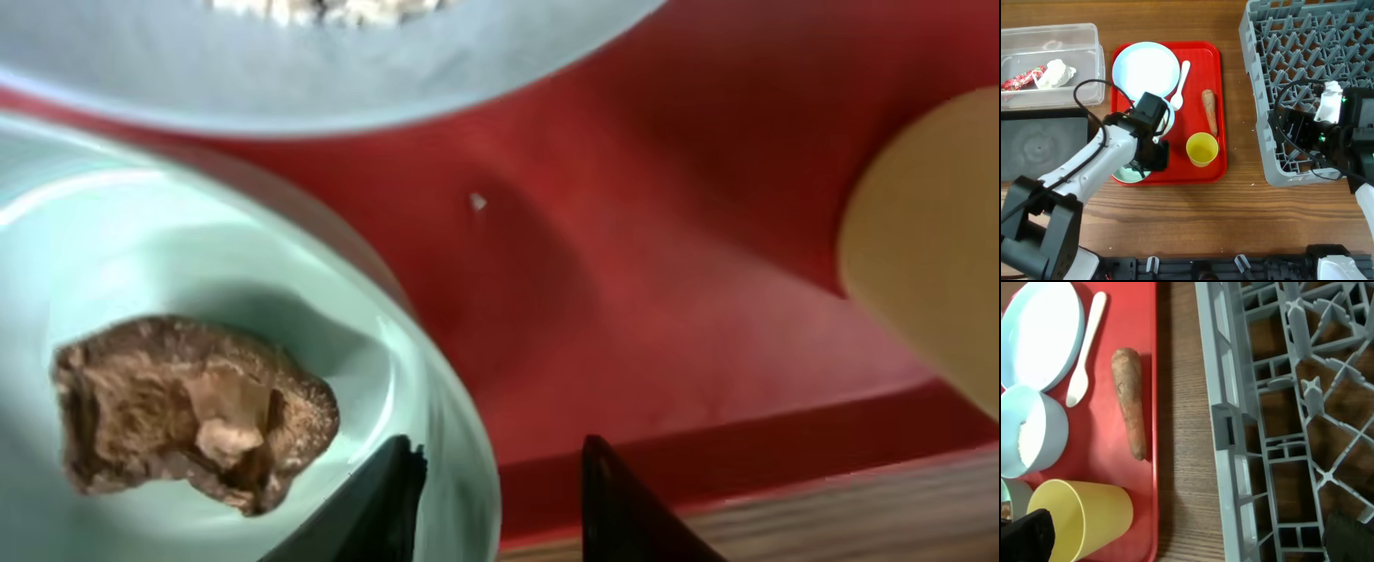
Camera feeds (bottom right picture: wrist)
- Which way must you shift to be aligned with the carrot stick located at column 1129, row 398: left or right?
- Left.
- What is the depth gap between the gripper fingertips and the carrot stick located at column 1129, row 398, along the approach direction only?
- About 8.6 in.
